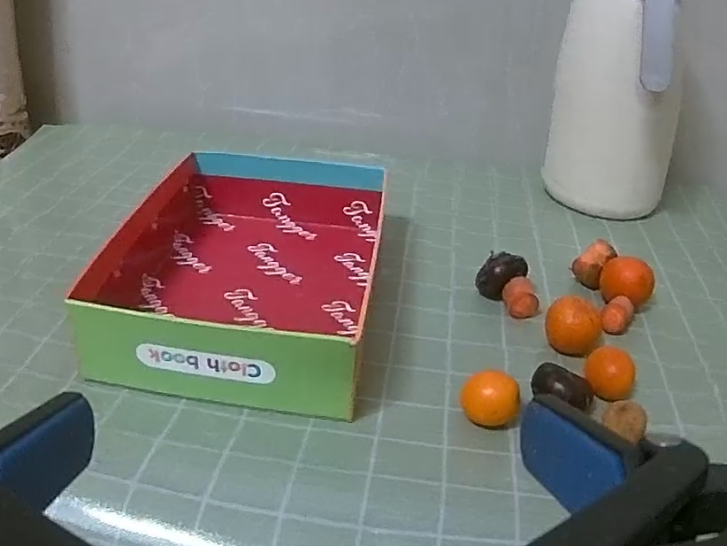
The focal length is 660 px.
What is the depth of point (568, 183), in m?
0.593
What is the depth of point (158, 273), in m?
0.483
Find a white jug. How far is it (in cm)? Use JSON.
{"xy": [619, 60], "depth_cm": 51.3}
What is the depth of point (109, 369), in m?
0.363
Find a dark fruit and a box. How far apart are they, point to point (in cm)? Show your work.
Dark fruit: at (501, 264), depth ≈ 45.6 cm
Box: at (231, 288), depth ≈ 46.7 cm
Offset in the image plane ≈ 19.3 cm
Depth offset = 46.7 - 45.6 = 1.1 cm
Distance = √(offset in the image plane² + depth offset²) = √(19.3² + 1.1²) = 19.3 cm
